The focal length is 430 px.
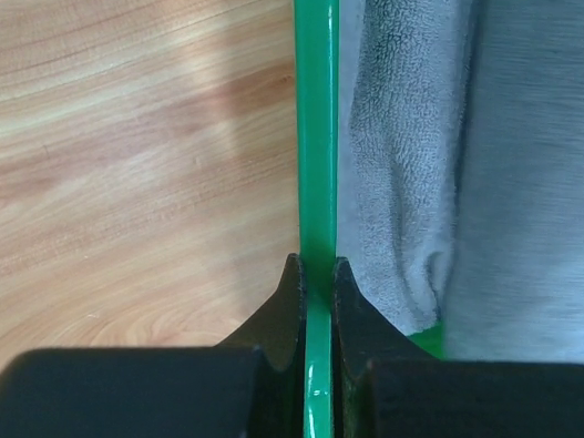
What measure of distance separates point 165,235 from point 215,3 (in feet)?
0.31

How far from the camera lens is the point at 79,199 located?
180 millimetres

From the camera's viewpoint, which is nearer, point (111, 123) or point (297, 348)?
point (297, 348)

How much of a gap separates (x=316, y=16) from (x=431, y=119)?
3.22 inches

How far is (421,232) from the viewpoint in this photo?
0.625 feet

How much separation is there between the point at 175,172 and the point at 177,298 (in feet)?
0.20

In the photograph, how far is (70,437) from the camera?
0.102 feet

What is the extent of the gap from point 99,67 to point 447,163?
141 mm

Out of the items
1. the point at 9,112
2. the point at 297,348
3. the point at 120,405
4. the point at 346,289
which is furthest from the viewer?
the point at 9,112

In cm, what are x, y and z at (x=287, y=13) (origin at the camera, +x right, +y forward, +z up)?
(-0.2, 16.3, 7.8)

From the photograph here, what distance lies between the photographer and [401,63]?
161 millimetres

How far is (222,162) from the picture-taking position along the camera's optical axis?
182mm

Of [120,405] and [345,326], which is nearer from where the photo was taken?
[120,405]

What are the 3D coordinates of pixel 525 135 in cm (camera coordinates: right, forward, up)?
(8.9, 15.8, 3.2)

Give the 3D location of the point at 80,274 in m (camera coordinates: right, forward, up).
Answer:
(-0.091, 0.192, -0.024)

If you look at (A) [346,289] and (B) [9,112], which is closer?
(A) [346,289]

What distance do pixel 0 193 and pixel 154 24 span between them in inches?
3.50

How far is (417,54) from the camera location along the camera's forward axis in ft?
0.53

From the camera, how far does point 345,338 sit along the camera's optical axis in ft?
0.27

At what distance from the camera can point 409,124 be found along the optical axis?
0.17 m

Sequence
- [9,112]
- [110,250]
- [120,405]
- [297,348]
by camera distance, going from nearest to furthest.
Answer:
[120,405]
[297,348]
[9,112]
[110,250]

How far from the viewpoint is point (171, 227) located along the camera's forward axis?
7.48 inches

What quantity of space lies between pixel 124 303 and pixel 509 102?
183 mm
